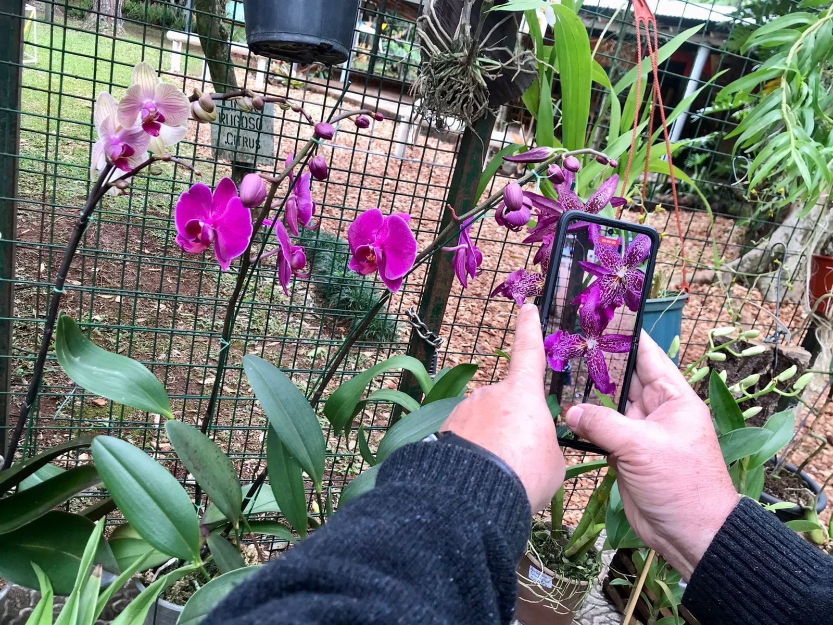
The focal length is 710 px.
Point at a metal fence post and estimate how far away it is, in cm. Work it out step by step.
Location: (443, 260)
Endpoints: (393, 423), (483, 117)
Apparent size = √((483 − 393)² + (423 − 117)²) = 319 px
Actual size ≈ 41.5 cm
Distance from the camera = focal length × actual size ÷ apparent size = 710 × 41.5 ÷ 319 = 92.4 cm
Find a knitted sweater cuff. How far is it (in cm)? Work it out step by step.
Location: (466, 484)
Endpoints: (398, 449), (530, 517)
Apparent size = √((530 − 398)² + (517 − 449)²) = 148 px
Actual size ≈ 9.3 cm
Distance from the camera = focal length × actual size ÷ apparent size = 710 × 9.3 ÷ 148 = 44.6 cm
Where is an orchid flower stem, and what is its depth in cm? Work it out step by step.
Location: (420, 258)
Endpoints: (310, 401), (587, 148)
Apparent size = √((587 − 310)² + (401 − 148)²) = 375 px
Actual size ≈ 35.1 cm
Distance from the camera = focal length × actual size ÷ apparent size = 710 × 35.1 ÷ 375 = 66.5 cm
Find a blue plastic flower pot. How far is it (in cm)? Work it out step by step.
Location: (664, 320)
Endpoints: (666, 298), (674, 363)
Apparent size = √((674 − 666)² + (363 − 298)²) = 65 px
Actual size ≈ 8.8 cm
Distance from the camera = focal length × actual size ÷ apparent size = 710 × 8.8 ÷ 65 = 96.1 cm
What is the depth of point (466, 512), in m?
0.416
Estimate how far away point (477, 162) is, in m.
0.907
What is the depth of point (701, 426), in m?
0.582
